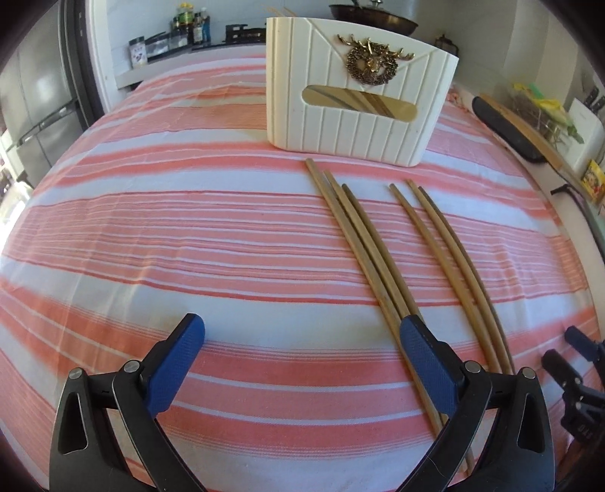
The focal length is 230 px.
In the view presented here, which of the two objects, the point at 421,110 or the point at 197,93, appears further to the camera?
the point at 197,93

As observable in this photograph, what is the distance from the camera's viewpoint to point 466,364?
0.06 metres

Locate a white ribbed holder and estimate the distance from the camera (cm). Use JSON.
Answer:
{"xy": [340, 125], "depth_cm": 17.6}

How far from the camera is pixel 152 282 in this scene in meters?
0.12

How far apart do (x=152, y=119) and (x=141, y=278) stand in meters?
0.27

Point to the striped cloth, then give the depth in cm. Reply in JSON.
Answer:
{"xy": [189, 235], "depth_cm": 14.2}

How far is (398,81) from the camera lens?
0.13m

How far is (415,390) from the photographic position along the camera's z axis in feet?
0.31

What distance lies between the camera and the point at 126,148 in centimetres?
20.6

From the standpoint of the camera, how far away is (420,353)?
8.2cm

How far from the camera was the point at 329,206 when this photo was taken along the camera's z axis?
0.16 m

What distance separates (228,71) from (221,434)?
59.1cm

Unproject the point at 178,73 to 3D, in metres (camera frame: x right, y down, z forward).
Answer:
(-0.315, -0.456, 0.410)

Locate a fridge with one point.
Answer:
(34, 114)

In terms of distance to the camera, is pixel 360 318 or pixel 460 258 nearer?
pixel 360 318

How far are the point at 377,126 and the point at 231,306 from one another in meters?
0.18

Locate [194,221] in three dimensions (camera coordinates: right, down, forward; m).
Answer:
(-0.072, -0.019, 0.149)

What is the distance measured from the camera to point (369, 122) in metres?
0.17

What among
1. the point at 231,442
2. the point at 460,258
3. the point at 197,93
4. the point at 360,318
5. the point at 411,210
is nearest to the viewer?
the point at 231,442

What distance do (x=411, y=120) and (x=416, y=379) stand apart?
0.19m
